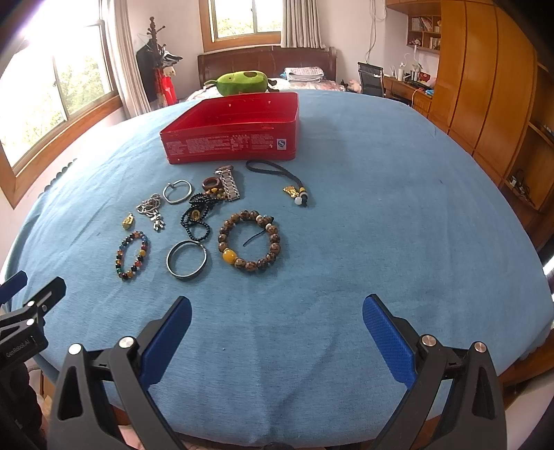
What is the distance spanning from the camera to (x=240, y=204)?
0.276 m

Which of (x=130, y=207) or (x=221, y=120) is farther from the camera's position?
(x=221, y=120)

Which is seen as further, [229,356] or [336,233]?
[336,233]

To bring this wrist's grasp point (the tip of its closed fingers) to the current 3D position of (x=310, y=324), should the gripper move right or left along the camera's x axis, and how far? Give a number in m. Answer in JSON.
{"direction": "right", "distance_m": 0.029}

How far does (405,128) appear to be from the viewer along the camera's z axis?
1.525ft

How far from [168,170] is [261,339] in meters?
0.335

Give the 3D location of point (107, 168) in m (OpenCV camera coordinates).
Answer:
(-0.435, -0.175, 0.399)

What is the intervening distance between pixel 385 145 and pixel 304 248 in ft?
1.087

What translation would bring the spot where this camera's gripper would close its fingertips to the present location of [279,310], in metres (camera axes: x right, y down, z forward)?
(0.002, 0.032, 0.058)

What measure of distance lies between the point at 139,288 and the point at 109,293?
0.161 feet

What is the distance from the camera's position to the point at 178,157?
34.8cm

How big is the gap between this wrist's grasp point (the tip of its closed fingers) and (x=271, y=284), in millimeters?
77

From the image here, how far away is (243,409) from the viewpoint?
5.11 inches

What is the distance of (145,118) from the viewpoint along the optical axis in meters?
0.663

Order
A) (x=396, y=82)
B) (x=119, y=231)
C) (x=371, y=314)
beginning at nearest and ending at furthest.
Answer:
(x=371, y=314), (x=119, y=231), (x=396, y=82)

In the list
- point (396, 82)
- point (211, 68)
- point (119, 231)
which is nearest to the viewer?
point (119, 231)

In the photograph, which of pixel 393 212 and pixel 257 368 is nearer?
pixel 257 368

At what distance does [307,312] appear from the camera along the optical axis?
0.185m

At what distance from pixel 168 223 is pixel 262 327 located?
18.8 cm

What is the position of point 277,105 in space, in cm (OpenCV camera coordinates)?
(0.2, -32.6, 45.7)

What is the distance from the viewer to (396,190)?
28.9 centimetres

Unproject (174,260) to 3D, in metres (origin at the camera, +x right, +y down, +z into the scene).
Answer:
(-0.118, 0.028, 0.225)

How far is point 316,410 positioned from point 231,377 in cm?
7.7

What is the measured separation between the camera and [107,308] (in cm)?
18.2

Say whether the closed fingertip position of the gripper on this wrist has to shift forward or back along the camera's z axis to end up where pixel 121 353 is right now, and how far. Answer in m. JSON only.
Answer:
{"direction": "back", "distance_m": 0.075}

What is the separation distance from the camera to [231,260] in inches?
8.52

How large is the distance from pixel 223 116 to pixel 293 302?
504 millimetres
